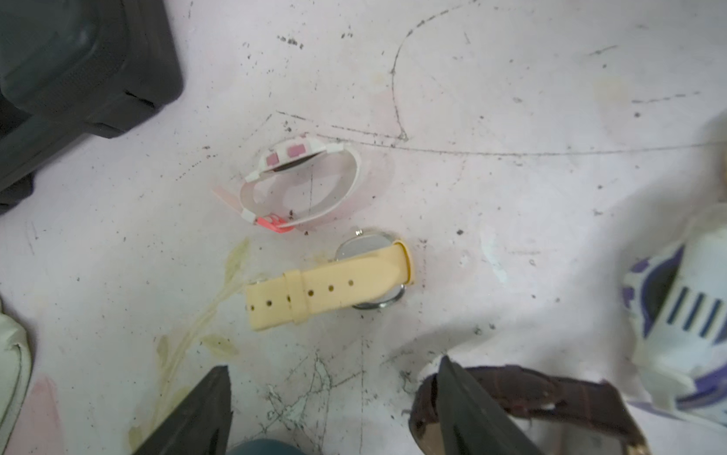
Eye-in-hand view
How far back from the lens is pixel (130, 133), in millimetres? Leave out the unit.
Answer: 190
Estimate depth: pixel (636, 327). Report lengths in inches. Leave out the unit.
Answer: 4.8
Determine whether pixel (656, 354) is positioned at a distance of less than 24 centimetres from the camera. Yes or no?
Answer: Yes
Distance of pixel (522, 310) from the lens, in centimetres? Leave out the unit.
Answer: 13.6
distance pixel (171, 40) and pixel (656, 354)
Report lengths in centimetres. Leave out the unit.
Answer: 28.7
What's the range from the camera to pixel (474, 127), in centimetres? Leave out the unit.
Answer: 14.4
